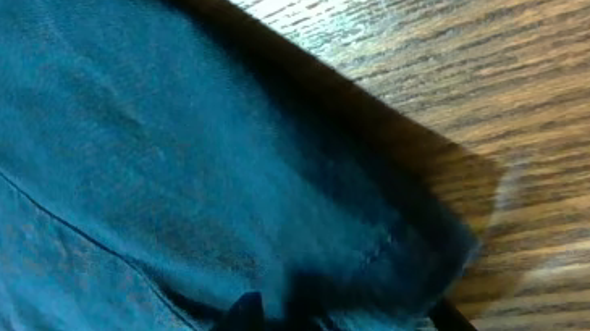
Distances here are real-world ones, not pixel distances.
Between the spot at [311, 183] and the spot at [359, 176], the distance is 0.3 in.
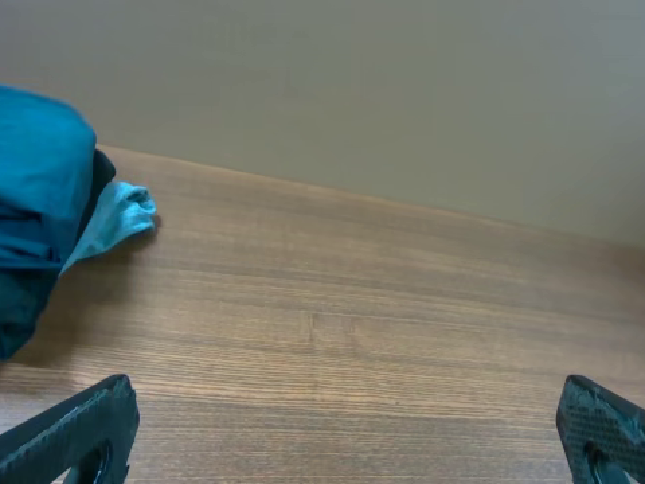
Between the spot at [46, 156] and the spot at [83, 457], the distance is 10.8 in.
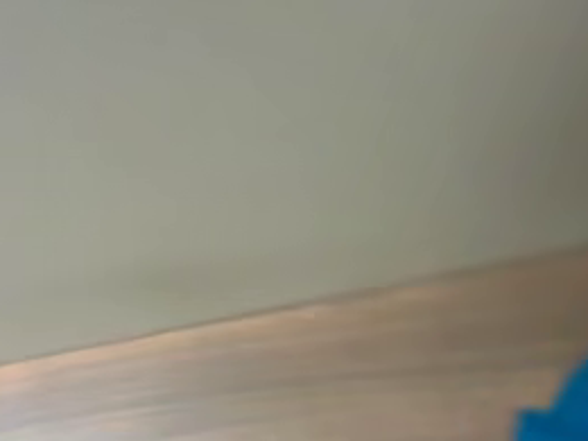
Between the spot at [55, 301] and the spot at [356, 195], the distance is 13.7 in.
